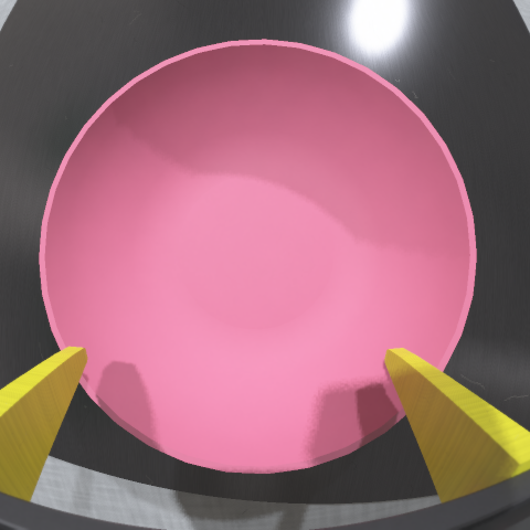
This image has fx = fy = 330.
how far till the fingertips are even with the bowl at x=256, y=254
Give it in inches.
=> 2 inches.
Which way, and how far, should the hand shift sideways to be centered on point x=412, y=148 (inches)?
=> Right by 3 inches.
Give the fingertip-relative position of point x=454, y=97, gripper frame. Give it in inches.
=> Right by 5 inches / up by 4 inches / forward by 3 inches.
What up/down adjustment of the end effector, in its own frame, centers it on point x=412, y=148 (inches)?
=> Up by 3 inches.
In this wrist-cam shot, is point x=320, y=388 on the left or the right side of the fingers?
=> Right.
